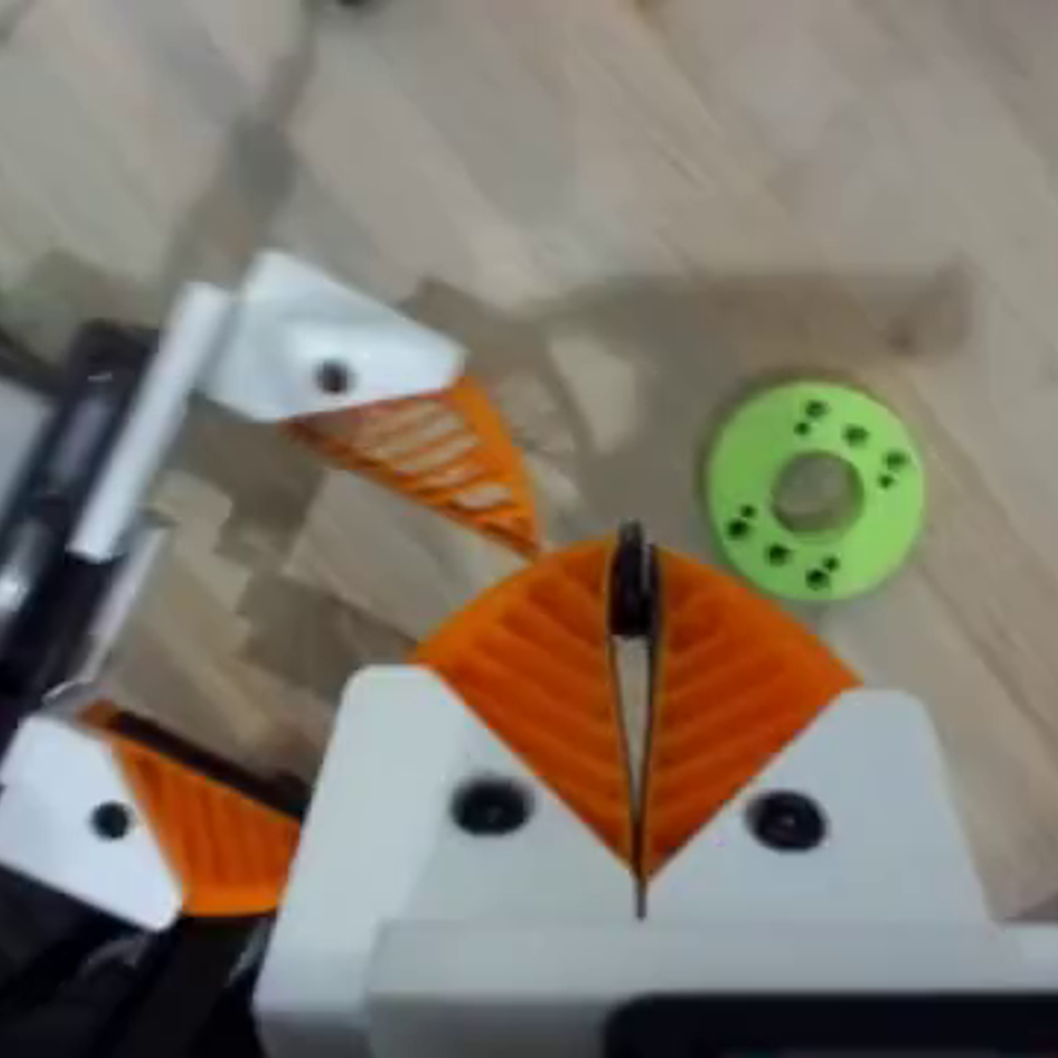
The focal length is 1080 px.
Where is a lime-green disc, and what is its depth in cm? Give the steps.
Position in the image: (815, 489)
Endpoints: (706, 490), (924, 490)
Apparent size = 924 − 706 = 218 px
Real size ≈ 8.9 cm
Depth = focal length × real size / apparent size = 1080 × 8.9 / 218 = 44.1 cm
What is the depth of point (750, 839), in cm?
13.0
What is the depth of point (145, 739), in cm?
29.3
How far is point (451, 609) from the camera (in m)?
0.467
